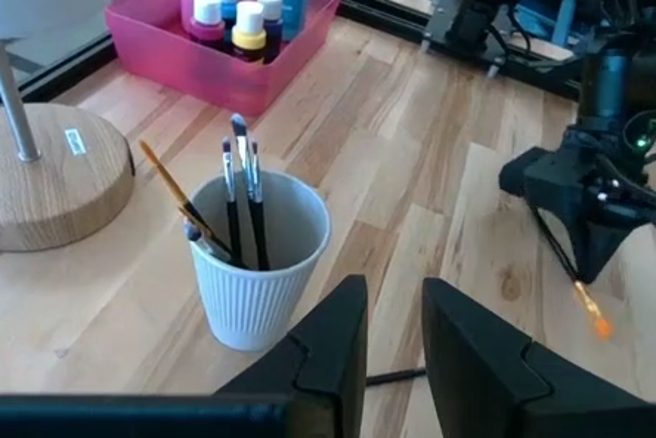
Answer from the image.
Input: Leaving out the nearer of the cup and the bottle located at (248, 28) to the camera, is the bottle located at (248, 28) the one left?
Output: Yes
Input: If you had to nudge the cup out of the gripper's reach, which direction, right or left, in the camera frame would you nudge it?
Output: Left
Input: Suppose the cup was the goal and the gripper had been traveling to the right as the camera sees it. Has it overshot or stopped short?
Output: Overshot
